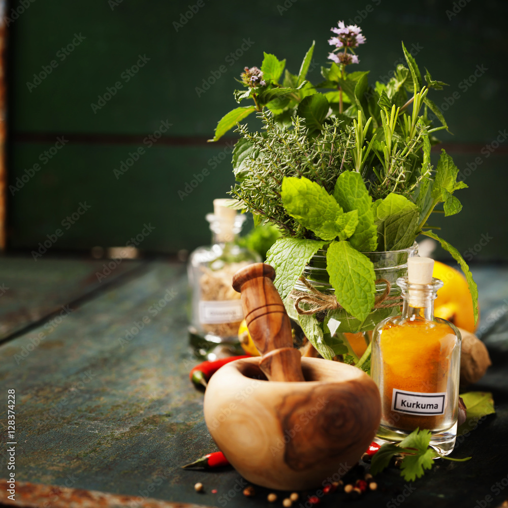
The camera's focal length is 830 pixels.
**Question:** Checking: how far is the glass bottle with turmeric located at <417, 363> from my camera right now? Answer in metres. Tell me briefly.
**Answer:** It's 0.525 m away.

**Question:** Please tell me the depth of the wooden pestle located at <268, 322> as seen from the camera. Answer in metres. Tell me briefly.
**Answer:** That's 0.513 m.

**Question:** What's the range from the camera to the spot at <32, 366>? Answer in metres. Tell me briefly.
**Answer:** Approximately 0.721 m.

**Question:** How far is the green herb bunch located at <340, 171> from me, looking through this camera? Answer in metres. Tell me briefly.
**Answer:** Looks like 0.544 m.

**Question:** distance from camera to the lemon located at <453, 297>? Answer in metres. Tell me briefly.
**Answer:** 0.702 m.

**Question:** How far away from the viewer does the twine tied around jar located at <331, 300> sit? Answer in metres. Tell me briefly.
**Answer:** About 0.548 m.

**Question:** Checking: how far is the spot at <305, 417> from my camera right now? Answer in metres. Tell me briefly.
**Answer:** Close to 0.468 m.

